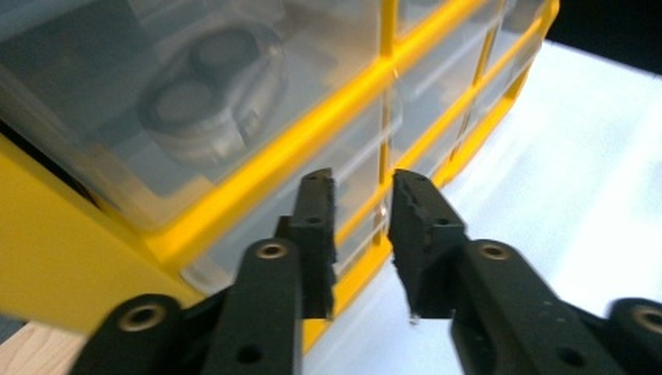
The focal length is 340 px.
Looking at this photo, what's the depth of pixel 494,202 (millimeters)?
about 347 mm
Looking at this photo, what's the depth of pixel 434,108 (millimeters)?
about 235 mm
Looking at this photo, what's the depth of pixel 434,110 (millimeters)?
about 236 mm
Looking at this photo, what's the depth of pixel 548,221 (millimeters)?
about 331 mm
